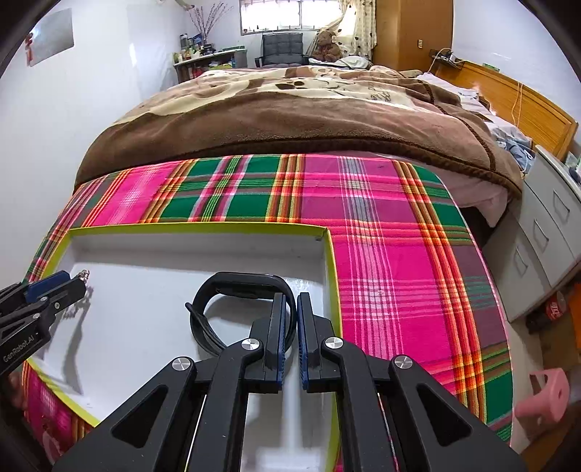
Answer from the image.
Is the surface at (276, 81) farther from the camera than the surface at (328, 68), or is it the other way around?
surface at (328, 68)
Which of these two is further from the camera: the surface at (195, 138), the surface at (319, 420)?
surface at (195, 138)
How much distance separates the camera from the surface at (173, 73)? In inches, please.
64.7
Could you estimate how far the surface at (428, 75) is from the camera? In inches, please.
43.3
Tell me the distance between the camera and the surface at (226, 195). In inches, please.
8.5
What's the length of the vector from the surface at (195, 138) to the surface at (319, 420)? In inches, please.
24.8
